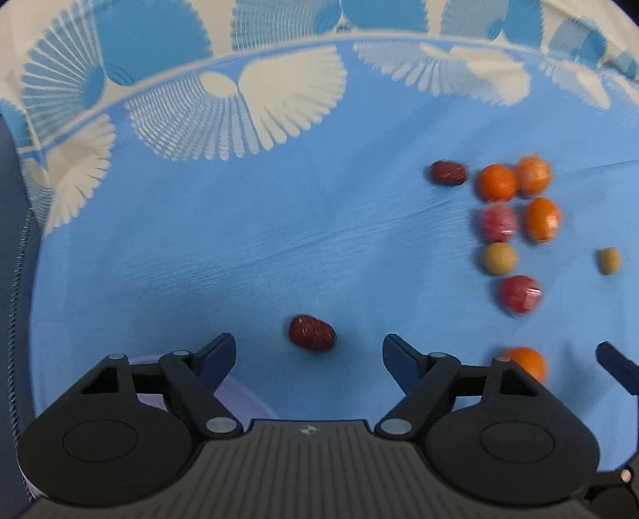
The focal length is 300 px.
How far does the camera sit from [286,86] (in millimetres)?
295

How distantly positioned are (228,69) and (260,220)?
0.22 metres

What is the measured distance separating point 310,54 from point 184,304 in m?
0.33

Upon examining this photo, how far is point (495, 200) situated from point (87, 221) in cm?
41.1

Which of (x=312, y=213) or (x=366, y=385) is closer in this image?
(x=366, y=385)

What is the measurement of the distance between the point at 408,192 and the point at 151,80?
32.8cm

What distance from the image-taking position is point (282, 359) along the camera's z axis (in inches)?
7.73

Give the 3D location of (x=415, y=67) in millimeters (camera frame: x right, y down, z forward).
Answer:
(133, -253, 299)

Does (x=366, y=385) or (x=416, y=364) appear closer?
(x=416, y=364)

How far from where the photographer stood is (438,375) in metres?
0.08

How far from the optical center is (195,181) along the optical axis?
26.1 centimetres

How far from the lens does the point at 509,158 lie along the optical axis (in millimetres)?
238

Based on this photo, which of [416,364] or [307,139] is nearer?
[416,364]

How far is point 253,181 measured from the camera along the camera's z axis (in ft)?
0.83

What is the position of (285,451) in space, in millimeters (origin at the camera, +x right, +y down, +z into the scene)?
(-5, 38, 52)

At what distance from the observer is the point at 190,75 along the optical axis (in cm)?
28.9

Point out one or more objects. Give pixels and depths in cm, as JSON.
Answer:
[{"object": "dark red date", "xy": [312, 332], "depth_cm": 19.2}]

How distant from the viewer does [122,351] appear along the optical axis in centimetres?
20.4
